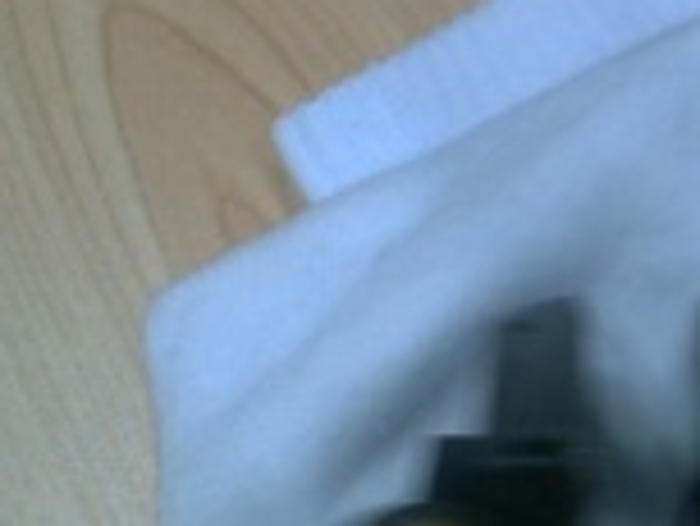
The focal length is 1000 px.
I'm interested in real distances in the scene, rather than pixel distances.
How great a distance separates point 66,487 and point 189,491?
0.04m

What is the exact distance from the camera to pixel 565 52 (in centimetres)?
12.5

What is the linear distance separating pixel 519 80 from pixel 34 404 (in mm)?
75

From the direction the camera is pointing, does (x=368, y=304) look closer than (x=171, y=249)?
Yes

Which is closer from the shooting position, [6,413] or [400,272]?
[400,272]

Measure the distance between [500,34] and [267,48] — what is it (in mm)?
36

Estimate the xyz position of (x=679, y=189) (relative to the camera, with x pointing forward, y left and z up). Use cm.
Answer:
(9.7, -3.3, 0.8)

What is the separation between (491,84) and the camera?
12.2cm

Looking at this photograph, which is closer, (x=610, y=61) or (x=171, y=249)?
(x=610, y=61)

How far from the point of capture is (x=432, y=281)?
97 millimetres

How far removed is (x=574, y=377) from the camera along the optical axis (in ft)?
0.28

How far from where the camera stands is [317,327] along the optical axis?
4.05 inches

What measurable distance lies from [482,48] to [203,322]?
0.05 metres

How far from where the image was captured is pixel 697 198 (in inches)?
3.82

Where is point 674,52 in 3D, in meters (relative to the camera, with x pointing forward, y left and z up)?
(0.103, -0.034, 0.022)

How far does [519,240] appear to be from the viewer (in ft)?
0.32

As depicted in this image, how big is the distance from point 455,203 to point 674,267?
0.077 ft

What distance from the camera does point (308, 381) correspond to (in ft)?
0.32

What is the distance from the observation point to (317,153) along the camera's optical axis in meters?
0.14

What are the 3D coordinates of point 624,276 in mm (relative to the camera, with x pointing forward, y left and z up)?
(97, -27, -1)

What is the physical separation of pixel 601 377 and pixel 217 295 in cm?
4.2
